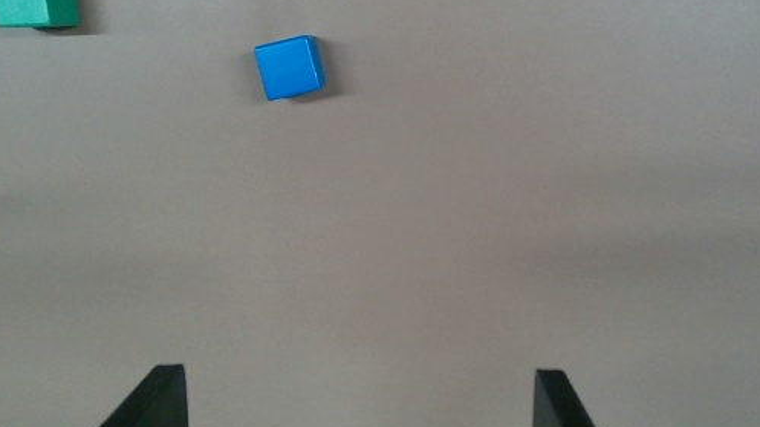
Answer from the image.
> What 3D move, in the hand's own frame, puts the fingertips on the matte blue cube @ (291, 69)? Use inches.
left: 3.5 in / up: 4.1 in / forward: 15.0 in
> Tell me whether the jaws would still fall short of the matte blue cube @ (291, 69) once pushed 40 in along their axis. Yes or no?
no
